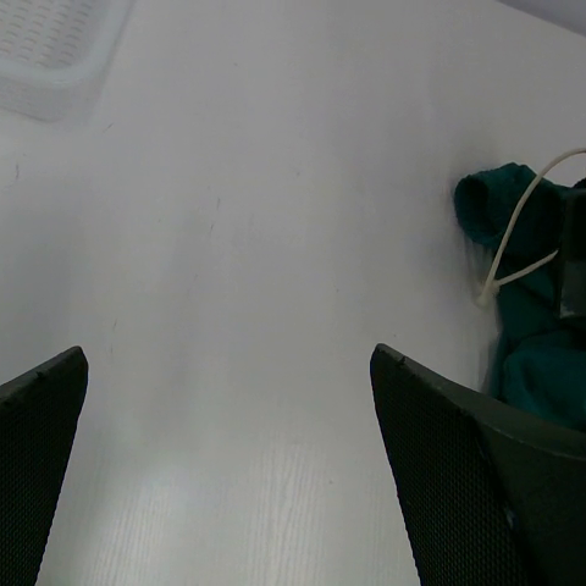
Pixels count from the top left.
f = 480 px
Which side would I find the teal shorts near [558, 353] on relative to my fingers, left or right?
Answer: right
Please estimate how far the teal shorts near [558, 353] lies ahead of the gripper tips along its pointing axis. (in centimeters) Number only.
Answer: 15.4
